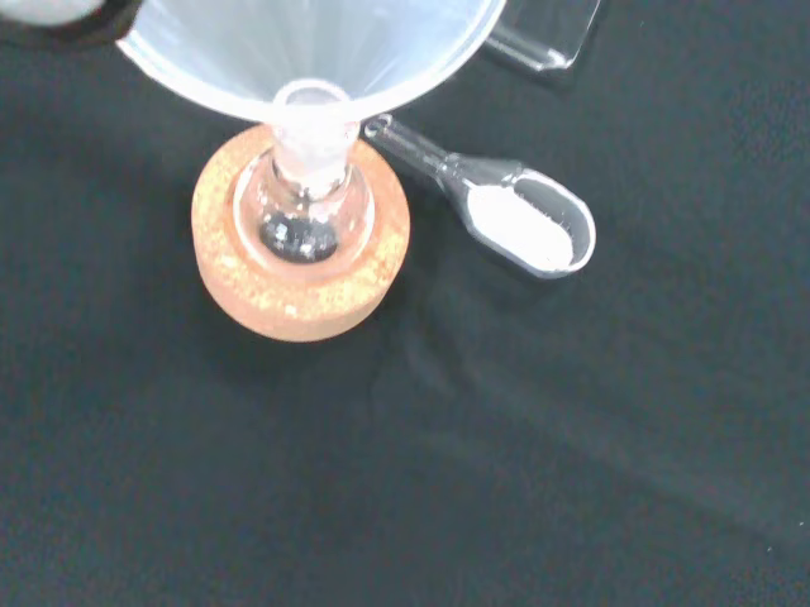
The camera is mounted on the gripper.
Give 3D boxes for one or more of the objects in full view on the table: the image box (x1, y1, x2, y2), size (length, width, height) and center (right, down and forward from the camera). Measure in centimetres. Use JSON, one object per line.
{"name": "clear scoop", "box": [363, 114, 596, 279], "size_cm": [10.6, 3.2, 2.2], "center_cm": [3.0, -4.5, 32.1]}

